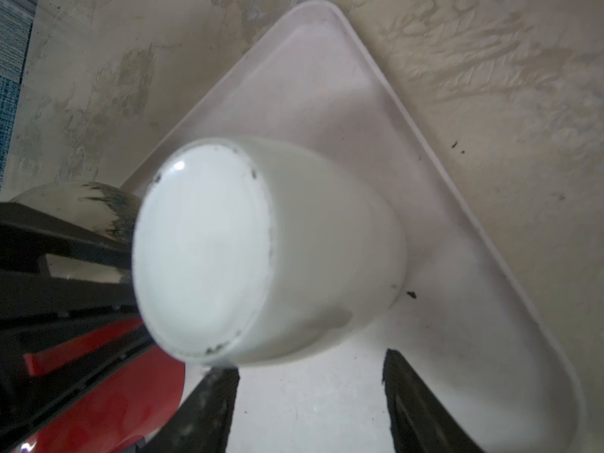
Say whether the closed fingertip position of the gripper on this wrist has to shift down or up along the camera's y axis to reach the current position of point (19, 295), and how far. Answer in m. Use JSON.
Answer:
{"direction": "up", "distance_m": 0.030}

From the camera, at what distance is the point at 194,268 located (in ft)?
0.231

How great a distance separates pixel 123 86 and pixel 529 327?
42.0 centimetres

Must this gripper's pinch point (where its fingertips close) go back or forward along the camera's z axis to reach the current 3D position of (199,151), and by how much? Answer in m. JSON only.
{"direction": "back", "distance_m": 0.025}

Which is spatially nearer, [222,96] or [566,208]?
[566,208]

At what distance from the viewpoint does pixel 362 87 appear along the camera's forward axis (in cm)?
15.8

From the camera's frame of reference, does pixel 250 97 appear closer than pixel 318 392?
No

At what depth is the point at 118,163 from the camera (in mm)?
295

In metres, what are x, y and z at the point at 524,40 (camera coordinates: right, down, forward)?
(0.112, -0.088, 0.123)

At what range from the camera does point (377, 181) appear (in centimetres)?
14.7

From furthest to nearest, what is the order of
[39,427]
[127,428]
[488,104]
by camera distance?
[127,428], [488,104], [39,427]

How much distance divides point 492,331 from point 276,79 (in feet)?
0.655

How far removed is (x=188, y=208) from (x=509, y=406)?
15.0 cm

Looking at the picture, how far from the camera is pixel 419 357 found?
128mm

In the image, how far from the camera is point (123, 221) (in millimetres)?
191

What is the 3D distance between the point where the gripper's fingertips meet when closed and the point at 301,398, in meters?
0.078

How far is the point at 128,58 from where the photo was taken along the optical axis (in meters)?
0.312

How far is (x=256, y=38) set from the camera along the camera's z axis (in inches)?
8.41

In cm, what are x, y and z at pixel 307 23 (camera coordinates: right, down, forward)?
(0.4, -13.6, 18.1)

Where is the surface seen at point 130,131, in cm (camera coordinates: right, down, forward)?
(-19.1, -9.9, 29.0)

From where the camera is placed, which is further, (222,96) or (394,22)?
(222,96)

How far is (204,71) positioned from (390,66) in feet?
0.576

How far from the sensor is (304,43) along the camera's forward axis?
18.3 cm

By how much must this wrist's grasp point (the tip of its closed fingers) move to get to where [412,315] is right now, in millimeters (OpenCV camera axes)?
(55, -6, 36)

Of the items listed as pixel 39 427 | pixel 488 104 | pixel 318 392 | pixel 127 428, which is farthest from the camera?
pixel 127 428

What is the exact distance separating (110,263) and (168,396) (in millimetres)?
130

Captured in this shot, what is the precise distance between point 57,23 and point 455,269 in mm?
679
